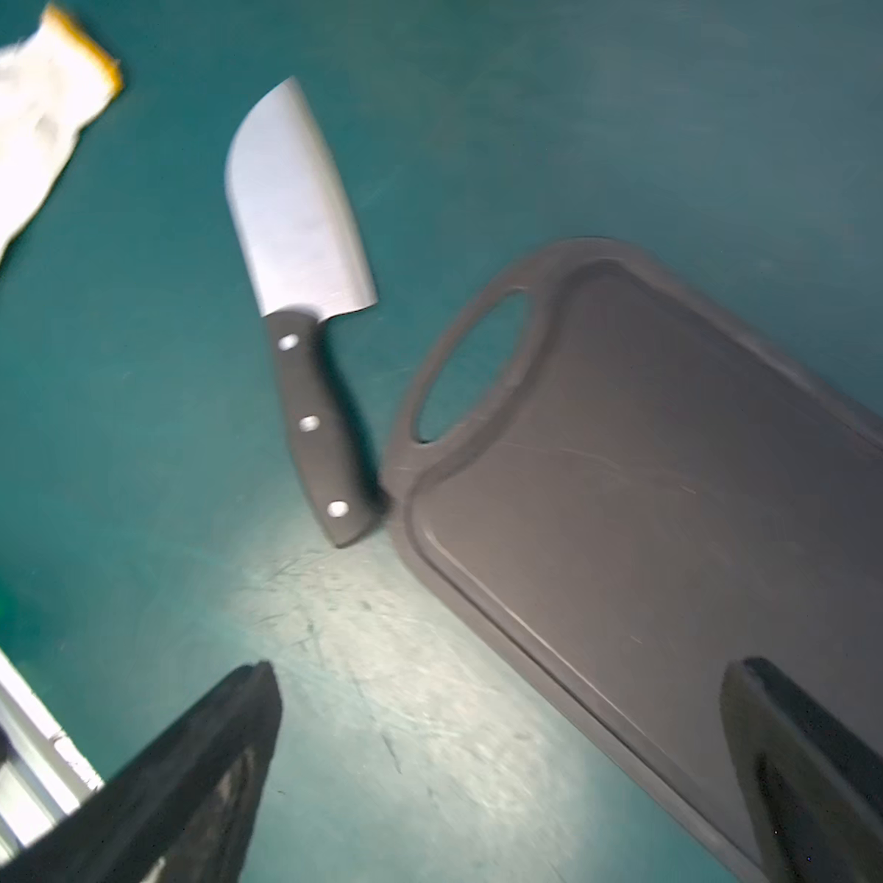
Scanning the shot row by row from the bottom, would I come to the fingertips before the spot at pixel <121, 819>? No.
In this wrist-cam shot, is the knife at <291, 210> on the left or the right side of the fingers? Relative to the gripper, the knife at <291, 210> is on the left.
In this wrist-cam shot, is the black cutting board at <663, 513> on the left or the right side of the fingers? Relative to the gripper, the black cutting board at <663, 513> is on the right.
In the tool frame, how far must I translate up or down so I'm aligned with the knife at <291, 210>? The up/down offset of the knife at <291, 210> from the tool axis, in the gripper frame, is 67 mm up.
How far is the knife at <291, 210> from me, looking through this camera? The image puts the knife at <291, 210> at a depth of 303 mm.
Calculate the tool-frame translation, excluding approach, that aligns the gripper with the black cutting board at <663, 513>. To line the gripper up with the black cutting board at <663, 513> in its own frame, it should move 87 mm to the right and 61 mm down.
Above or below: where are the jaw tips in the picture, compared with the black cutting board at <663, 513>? The jaw tips appear below the black cutting board at <663, 513> in the picture.
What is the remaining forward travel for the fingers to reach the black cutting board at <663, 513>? Ignoring sideways offset, the black cutting board at <663, 513> is ahead of the fingertips along the approach axis by 151 mm.
